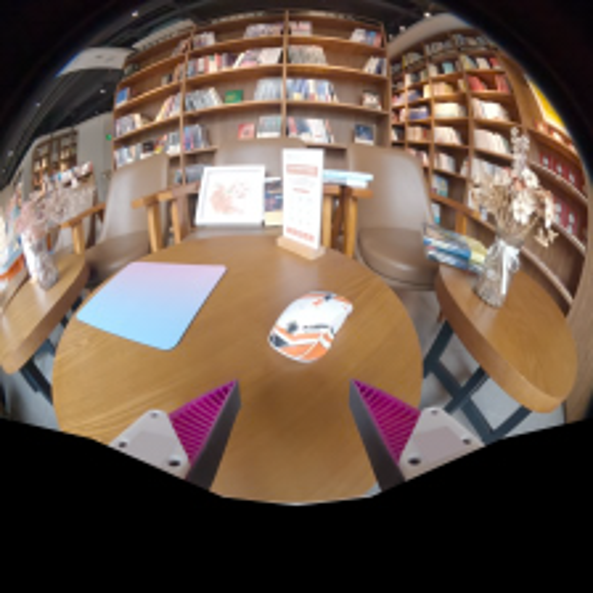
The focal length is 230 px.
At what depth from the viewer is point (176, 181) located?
173.5cm

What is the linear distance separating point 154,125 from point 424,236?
226.1 centimetres

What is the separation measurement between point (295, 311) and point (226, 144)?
3.391ft

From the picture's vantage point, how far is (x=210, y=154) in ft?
5.76

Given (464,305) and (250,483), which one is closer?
(250,483)

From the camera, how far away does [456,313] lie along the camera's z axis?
1.158 feet

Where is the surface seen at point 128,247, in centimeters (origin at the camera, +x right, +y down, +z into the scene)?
(-71.6, -20.5, 77.6)

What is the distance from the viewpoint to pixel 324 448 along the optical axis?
0.562ft

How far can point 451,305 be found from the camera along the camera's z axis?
371 mm

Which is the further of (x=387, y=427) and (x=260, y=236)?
(x=260, y=236)

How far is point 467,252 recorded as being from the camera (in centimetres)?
45.3

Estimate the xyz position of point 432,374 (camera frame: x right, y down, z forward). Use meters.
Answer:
(0.537, 0.311, 0.761)

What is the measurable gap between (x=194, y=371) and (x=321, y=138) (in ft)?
6.10

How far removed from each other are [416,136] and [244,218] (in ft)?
9.98

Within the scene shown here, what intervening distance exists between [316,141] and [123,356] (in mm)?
1860

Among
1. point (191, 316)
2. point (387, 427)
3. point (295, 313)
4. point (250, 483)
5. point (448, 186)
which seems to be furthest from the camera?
point (448, 186)

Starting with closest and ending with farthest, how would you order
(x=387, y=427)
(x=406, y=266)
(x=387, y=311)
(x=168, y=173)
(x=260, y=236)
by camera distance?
1. (x=387, y=427)
2. (x=387, y=311)
3. (x=260, y=236)
4. (x=406, y=266)
5. (x=168, y=173)

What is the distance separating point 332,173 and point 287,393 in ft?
2.28

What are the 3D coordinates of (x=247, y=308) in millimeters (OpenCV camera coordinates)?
(-70, 18, 325)

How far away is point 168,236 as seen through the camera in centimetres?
95.0

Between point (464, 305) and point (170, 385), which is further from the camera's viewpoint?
point (464, 305)

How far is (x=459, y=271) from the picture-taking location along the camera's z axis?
1.496ft

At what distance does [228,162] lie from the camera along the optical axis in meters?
0.92
